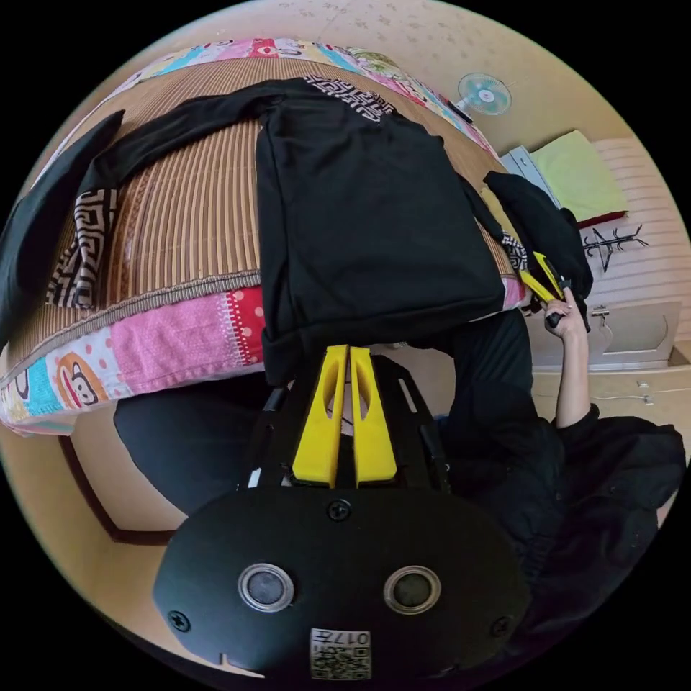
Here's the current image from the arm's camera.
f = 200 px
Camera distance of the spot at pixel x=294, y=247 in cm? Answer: around 17.8 cm
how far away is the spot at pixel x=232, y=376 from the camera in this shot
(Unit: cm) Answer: around 22.1 cm
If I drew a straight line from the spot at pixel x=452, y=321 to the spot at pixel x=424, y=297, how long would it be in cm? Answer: around 11.0 cm
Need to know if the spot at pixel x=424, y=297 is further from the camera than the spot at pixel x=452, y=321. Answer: no
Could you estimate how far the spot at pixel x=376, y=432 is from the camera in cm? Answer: around 7.5 cm
